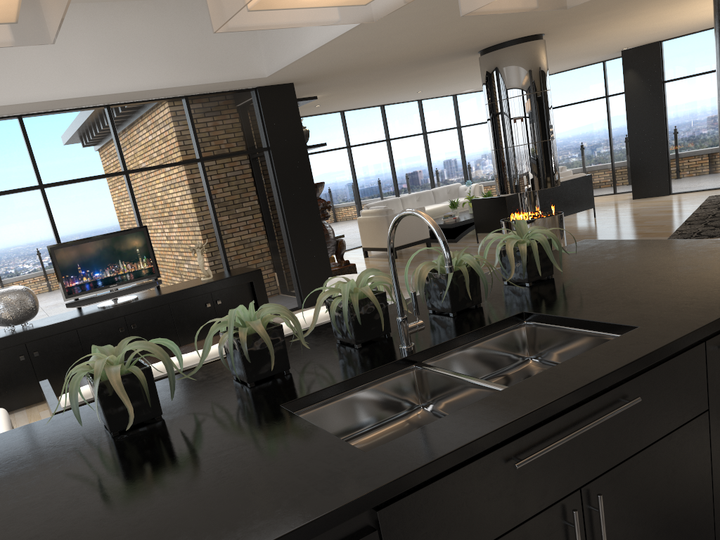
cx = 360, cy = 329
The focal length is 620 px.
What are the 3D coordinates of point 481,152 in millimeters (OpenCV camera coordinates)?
(2823, -4109, 14445)

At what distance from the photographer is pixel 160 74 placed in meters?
6.24

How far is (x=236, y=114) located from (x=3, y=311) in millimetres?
3411

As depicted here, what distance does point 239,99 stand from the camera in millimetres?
7344

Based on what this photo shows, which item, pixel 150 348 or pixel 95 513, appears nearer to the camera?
pixel 95 513

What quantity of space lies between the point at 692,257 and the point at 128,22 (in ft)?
19.0

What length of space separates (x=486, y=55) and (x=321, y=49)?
2915mm

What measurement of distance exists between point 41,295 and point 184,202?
185 cm

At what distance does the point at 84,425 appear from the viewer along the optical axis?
175cm

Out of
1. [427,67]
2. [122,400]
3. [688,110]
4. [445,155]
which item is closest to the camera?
[122,400]

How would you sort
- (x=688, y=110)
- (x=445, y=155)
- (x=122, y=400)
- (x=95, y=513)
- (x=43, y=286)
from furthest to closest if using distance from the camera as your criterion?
(x=445, y=155) > (x=688, y=110) > (x=43, y=286) > (x=122, y=400) > (x=95, y=513)

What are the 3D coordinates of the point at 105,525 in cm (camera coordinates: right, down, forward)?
(-48, 37, 116)

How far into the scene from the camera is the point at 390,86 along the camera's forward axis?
9.88m

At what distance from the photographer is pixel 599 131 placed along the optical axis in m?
13.3

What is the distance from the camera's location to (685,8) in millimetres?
7774

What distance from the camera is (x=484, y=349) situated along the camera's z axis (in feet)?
6.40

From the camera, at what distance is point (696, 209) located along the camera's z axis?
31.2 feet

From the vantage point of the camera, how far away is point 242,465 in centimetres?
130

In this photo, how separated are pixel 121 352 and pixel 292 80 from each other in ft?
21.1

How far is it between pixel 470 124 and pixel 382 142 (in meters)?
2.45

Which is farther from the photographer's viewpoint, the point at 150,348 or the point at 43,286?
the point at 43,286

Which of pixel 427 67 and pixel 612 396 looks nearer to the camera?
pixel 612 396

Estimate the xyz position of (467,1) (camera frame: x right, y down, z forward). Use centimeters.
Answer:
(36, -111, 210)
